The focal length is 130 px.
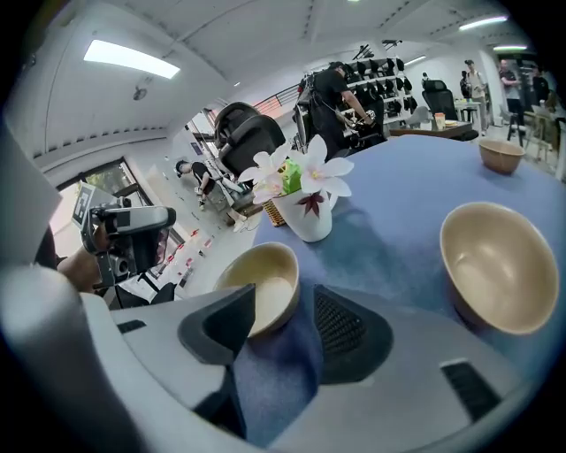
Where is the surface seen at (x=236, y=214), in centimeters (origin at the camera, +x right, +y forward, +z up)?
(-104.6, 274.5, 15.9)

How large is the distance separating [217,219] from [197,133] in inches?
154.68

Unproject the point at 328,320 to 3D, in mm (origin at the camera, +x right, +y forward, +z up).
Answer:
(28, 74, -65)

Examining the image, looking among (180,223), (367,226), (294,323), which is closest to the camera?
(294,323)

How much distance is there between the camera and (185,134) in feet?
9.861

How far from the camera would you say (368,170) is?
31.8cm

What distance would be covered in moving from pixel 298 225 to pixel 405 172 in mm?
283

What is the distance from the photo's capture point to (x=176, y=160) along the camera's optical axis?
6.819ft

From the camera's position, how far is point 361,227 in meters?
0.186

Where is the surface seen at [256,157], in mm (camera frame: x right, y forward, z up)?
(-38, 158, 83)

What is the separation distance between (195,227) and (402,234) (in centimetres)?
278.7

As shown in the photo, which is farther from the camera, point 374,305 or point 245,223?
point 245,223

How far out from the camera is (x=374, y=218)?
18.6 cm

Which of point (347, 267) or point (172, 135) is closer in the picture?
point (347, 267)

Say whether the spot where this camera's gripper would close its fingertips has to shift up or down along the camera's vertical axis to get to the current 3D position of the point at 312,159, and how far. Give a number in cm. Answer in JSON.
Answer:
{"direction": "up", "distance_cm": 11.8}

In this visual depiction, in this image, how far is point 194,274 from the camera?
1978 mm

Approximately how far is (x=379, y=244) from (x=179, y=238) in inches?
126.53

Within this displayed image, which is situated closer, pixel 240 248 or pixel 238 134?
pixel 238 134

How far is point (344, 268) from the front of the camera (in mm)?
150

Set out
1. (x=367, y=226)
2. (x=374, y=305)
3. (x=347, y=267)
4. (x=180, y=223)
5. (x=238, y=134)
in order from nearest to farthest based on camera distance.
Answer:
(x=374, y=305) < (x=347, y=267) < (x=367, y=226) < (x=238, y=134) < (x=180, y=223)

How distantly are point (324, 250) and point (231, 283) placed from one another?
0.453ft

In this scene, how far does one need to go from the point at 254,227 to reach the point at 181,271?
4.881 feet

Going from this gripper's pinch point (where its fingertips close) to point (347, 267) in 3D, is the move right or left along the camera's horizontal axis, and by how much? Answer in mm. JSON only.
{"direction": "right", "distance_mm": 82}

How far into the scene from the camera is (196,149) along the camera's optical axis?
132.44 inches

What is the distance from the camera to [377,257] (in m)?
0.137

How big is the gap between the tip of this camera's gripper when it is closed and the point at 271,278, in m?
0.085

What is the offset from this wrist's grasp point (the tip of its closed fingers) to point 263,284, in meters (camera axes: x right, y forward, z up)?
(-0.026, 0.077, -0.039)
